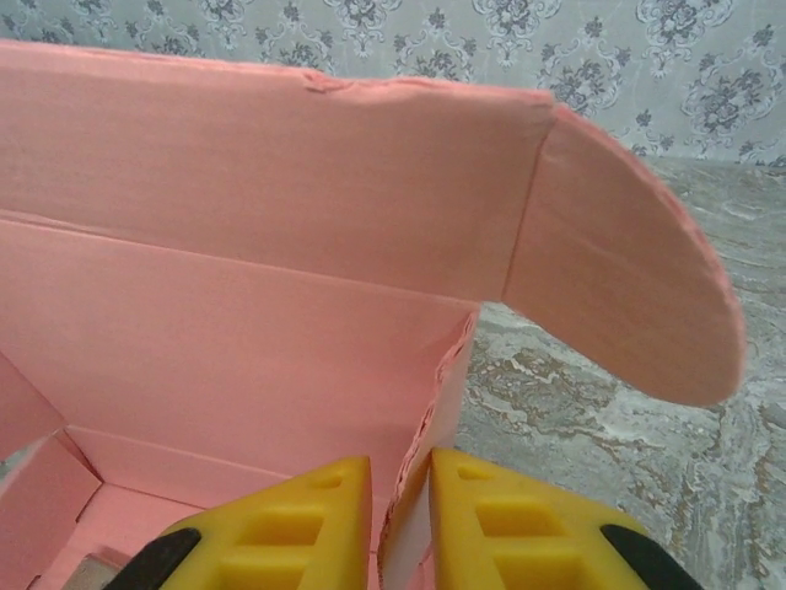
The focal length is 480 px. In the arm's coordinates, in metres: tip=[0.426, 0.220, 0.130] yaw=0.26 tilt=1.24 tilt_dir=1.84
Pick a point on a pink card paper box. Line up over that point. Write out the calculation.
Pink card paper box: at (252, 255)
Going straight down, the gripper lands at: (400, 477)
Offset right in the picture ≈ -0.027 m
Offset up in the picture ≈ 0.028 m
Picture right, in the arm's axes = (cos(yaw), sin(yaw)) = (cos(0.26), sin(0.26)) = (0.966, 0.257)
Picture up, in the arm's axes = (-sin(yaw), cos(yaw)) = (-0.257, 0.966)
Move = offset right × picture right + offset up × picture up = -0.027 × (0.966, 0.257) + 0.028 × (-0.257, 0.966) = (-0.033, 0.020) m
Target = tip + move = (0.426, 0.220) + (-0.033, 0.020) = (0.393, 0.240) m
Length of the move = √((-0.033)² + 0.020²) = 0.039 m
Lined up already (within 0.02 m)? 0.039 ≥ 0.02, so no
